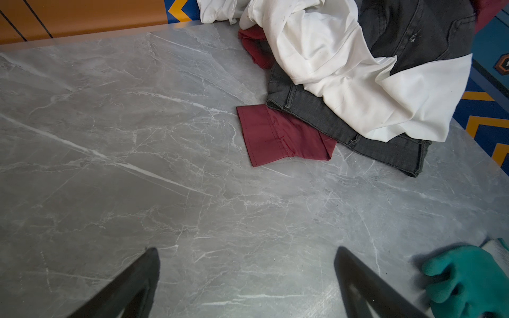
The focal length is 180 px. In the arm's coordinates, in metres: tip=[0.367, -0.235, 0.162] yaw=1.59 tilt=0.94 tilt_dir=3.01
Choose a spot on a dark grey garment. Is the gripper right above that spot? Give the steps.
Dark grey garment: at (402, 153)
Going straight down, the gripper lands at: (223, 254)
Offset right in the image ≈ 0.320 m
Offset up in the image ≈ 0.154 m
Image right, in the arm's axes = (cos(yaw), sin(yaw)) = (cos(1.59), sin(1.59)) = (-0.019, 1.000)
Image up, in the arm's axes = (-sin(yaw), cos(yaw)) = (-1.000, -0.019)
Move = offset right × image right + offset up × image up = 0.320 × (-0.019, 1.000) + 0.154 × (-1.000, -0.019) = (-0.160, 0.317) m
Goal = tip + move = (0.367, -0.235) + (-0.160, 0.317) = (0.207, 0.082) m
Distance to move = √((-0.160)² + 0.317²) = 0.355 m
Lined up (within 0.02 m)? 0.355 ≥ 0.02, so no
